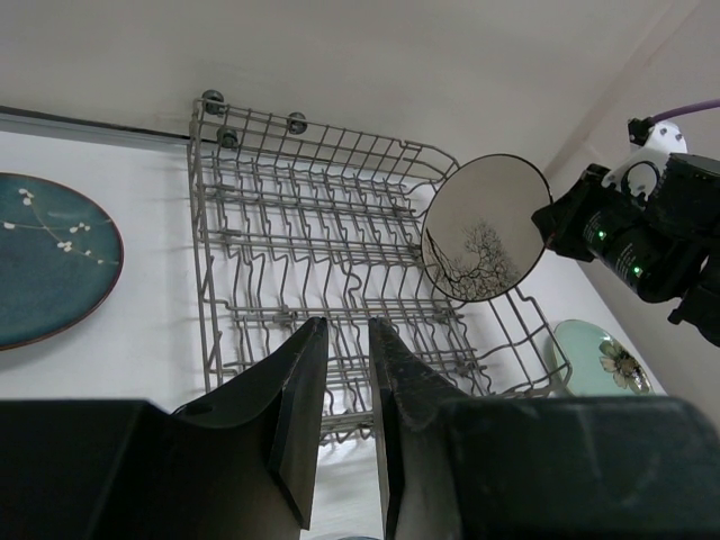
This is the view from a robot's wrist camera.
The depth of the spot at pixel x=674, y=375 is 0.777 m.
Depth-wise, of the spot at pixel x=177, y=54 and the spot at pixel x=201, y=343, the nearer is the spot at pixel x=201, y=343.
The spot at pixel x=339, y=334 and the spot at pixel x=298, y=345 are 0.435 m apart.
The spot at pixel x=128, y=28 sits 0.516 m from the camera.
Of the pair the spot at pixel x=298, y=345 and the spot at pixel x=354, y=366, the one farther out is the spot at pixel x=354, y=366.
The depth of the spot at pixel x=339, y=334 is 0.544 m.
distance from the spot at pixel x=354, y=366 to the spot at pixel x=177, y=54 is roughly 0.452 m
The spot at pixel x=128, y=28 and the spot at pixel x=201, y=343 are 0.388 m apart.
